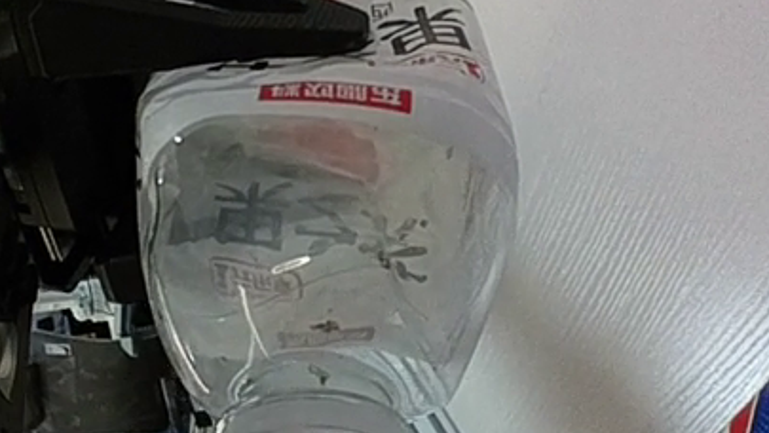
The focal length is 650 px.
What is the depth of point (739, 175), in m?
0.23
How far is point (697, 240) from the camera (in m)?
0.25
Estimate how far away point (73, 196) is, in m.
0.16
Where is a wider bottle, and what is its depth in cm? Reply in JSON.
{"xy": [329, 200], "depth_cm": 12.1}
